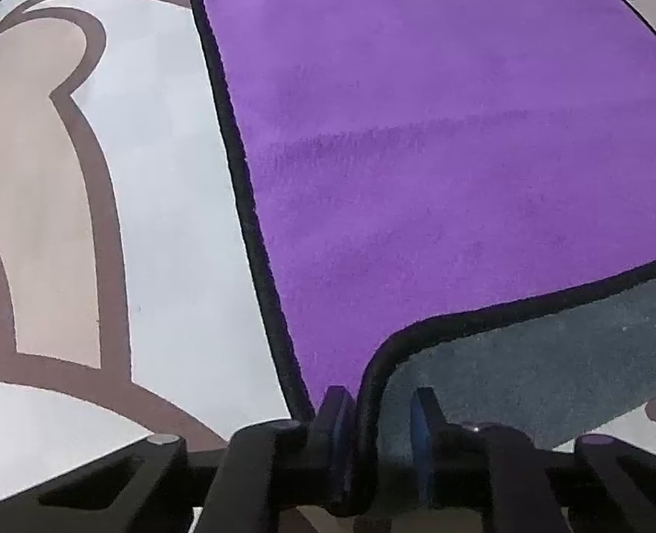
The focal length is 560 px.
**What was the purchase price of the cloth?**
The photo cannot show that.

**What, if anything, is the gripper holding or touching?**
The gripper appears to be touching the black-edged cloth between its fingers.

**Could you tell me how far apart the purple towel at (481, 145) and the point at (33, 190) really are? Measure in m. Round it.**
Just about 0.20 metres.

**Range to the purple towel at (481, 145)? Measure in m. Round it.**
0.24 metres or so.

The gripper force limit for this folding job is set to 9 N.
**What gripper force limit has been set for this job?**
9 N.

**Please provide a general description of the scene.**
A cloth with black edging lies on a pale surface printed with brown outlines and beige shapes. One face of the cloth is purple, and a grey area is visible near the lower right. The two black fingers of a gripper are at the bottom of the view.

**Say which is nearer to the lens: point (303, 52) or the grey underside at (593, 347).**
The grey underside at (593, 347), I think.

